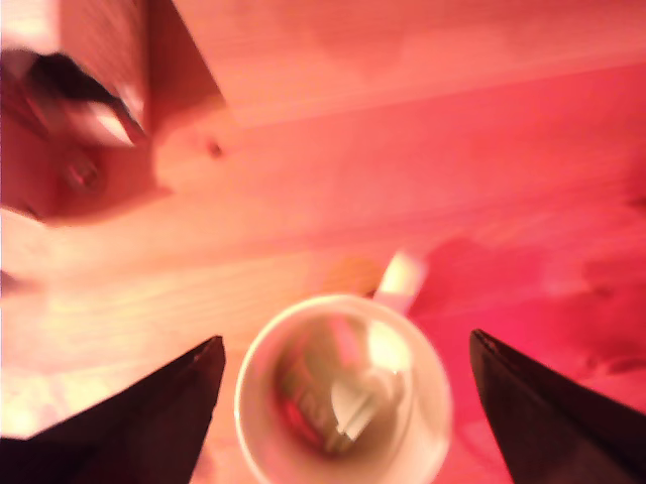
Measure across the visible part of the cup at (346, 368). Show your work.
True span ≈ 7.3 cm
Endpoints: (241, 368), (442, 368)
Span in the image = 442 - 241 = 201 px
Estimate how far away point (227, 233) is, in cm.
25.3
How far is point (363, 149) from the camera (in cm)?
25.5
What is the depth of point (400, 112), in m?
0.257
